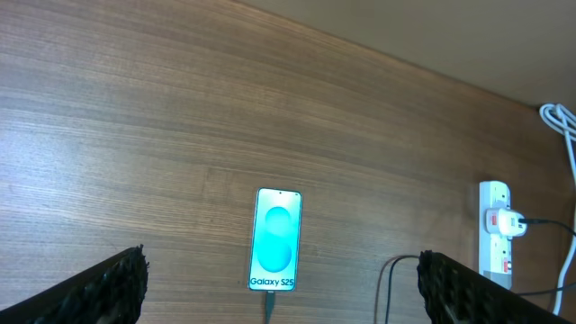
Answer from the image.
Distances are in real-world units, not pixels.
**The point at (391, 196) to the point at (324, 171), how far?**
Estimated: 135 millimetres.

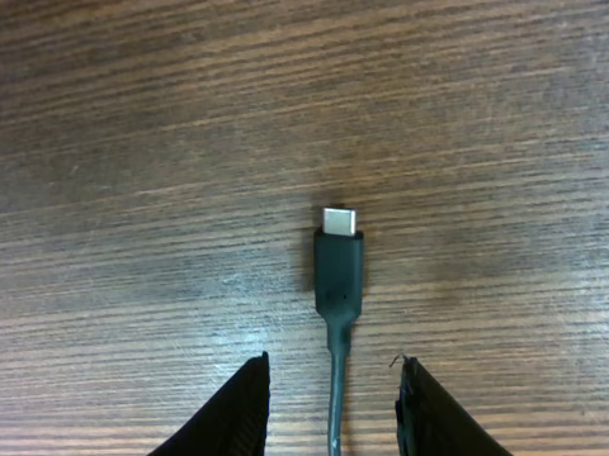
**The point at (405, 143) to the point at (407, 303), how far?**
Estimated: 42 millimetres.

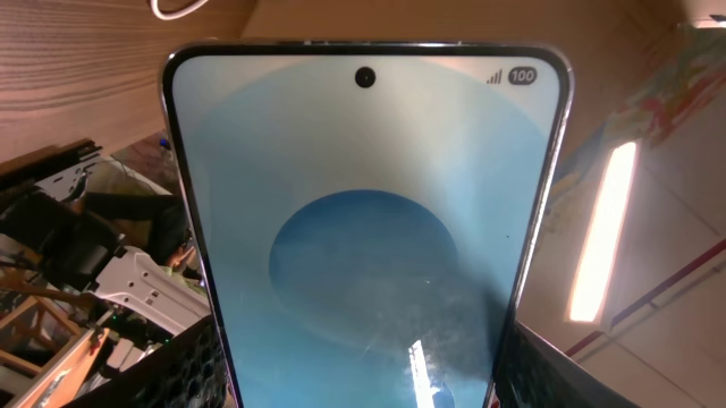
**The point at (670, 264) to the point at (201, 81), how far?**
Estimated: 2612 millimetres.

